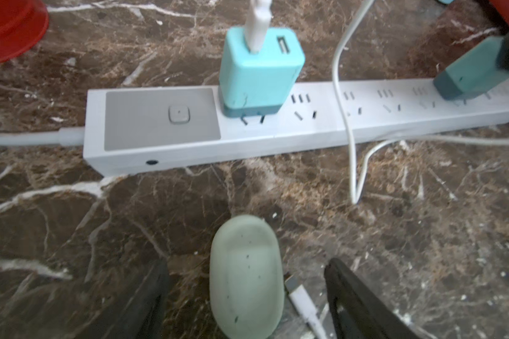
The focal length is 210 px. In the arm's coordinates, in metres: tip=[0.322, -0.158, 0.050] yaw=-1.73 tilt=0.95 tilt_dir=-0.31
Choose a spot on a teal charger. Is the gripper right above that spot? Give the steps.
Teal charger: at (258, 77)
Where the gripper would land: (238, 269)
Gap right in the image ≈ 0.002 m
Gap up in the image ≈ 0.083 m
Image right, in the arm's axes = (cos(yaw), sin(yaw)) = (cos(-1.73), sin(-1.73)) = (-0.159, -0.987)
Image up, in the arm's axes = (-sin(yaw), cos(yaw)) = (0.987, -0.159)
Move = gap right × image right + gap up × image up = 0.002 × (-0.159, -0.987) + 0.083 × (0.987, -0.159) = (0.082, -0.015) m
New position = tip + move = (0.322, -0.158) + (0.082, -0.015) = (0.404, -0.173) m
Length of the move = √(0.082² + (-0.015)²) = 0.083 m
Lined up (within 0.02 m)? 0.083 ≥ 0.02, so no
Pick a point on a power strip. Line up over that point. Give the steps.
Power strip: at (393, 109)
Where the gripper would land: (238, 269)
Gap right in the image ≈ 0.130 m
Gap up in the image ≈ 0.111 m
Image right, in the arm's axes = (cos(yaw), sin(yaw)) = (cos(-1.73), sin(-1.73)) = (-0.159, -0.987)
Image up, in the arm's axes = (-sin(yaw), cos(yaw)) = (0.987, -0.159)
Move = gap right × image right + gap up × image up = 0.130 × (-0.159, -0.987) + 0.111 × (0.987, -0.159) = (0.089, -0.146) m
New position = tip + move = (0.322, -0.158) + (0.089, -0.146) = (0.411, -0.304) m
Length of the move = √(0.089² + (-0.146)²) = 0.171 m
Lined up before moving (within 0.02 m)? 0.171 ≥ 0.02, so no
